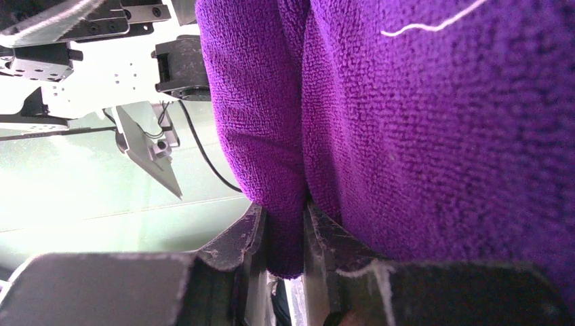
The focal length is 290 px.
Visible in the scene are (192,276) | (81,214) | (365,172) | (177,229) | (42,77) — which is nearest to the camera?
(192,276)

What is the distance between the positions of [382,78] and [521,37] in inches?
1.53

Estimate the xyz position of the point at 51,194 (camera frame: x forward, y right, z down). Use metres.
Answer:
(1.495, -1.231, 0.162)

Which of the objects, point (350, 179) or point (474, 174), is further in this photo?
point (350, 179)

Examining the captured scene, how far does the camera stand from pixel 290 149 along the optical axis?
0.126m

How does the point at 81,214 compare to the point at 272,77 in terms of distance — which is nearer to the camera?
the point at 272,77

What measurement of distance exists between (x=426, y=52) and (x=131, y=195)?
1797 millimetres

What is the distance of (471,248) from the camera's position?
69 millimetres

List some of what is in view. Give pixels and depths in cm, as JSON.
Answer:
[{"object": "purple towel", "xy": [420, 136], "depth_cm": 7.6}]

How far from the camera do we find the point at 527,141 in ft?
0.178

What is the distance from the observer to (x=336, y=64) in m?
0.109

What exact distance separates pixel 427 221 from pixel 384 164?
2.2 centimetres

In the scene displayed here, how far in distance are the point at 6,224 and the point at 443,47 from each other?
2.227 metres

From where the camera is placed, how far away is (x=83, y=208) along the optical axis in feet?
5.251

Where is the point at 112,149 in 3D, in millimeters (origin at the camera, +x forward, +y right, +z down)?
(1388, -847, -64)

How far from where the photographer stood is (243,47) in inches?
4.59

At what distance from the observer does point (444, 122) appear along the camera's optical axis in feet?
0.226

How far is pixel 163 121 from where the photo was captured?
89.9 centimetres
